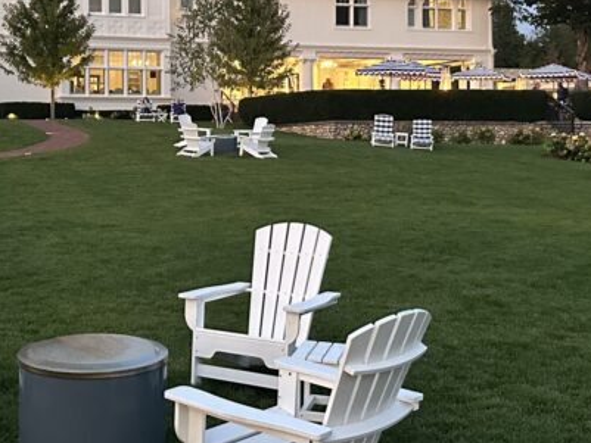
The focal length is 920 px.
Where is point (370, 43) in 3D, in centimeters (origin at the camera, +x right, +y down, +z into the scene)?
(323, -783, 4054)

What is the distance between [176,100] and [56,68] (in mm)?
9013

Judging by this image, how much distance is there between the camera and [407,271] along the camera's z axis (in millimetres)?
9196

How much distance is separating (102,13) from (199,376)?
32034 millimetres

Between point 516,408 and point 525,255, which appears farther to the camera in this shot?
point 525,255

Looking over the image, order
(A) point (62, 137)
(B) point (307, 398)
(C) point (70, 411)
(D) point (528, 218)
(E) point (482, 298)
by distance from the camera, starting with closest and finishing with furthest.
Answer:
(C) point (70, 411) → (B) point (307, 398) → (E) point (482, 298) → (D) point (528, 218) → (A) point (62, 137)

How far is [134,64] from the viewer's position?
36.3 metres

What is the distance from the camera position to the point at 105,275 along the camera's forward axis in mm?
8500

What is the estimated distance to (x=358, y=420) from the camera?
3.59m

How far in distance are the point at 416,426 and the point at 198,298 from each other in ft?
4.93

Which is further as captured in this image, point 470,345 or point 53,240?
point 53,240

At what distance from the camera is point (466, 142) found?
27488mm

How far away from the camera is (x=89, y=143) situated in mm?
21767

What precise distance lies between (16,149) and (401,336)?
1871cm

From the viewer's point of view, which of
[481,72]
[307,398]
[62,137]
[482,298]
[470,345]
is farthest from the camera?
[481,72]

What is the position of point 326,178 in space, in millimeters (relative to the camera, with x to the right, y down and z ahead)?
(551, -805, 17279)

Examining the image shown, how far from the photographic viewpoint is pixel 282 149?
22.0 metres

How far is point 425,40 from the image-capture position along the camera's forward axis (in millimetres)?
41617

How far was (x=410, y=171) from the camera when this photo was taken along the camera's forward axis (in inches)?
742

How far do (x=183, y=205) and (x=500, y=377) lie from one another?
8.21 meters

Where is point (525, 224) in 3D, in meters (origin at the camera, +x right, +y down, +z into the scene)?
(2.98, 0.03, 12.48)

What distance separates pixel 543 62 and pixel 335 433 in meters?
67.6
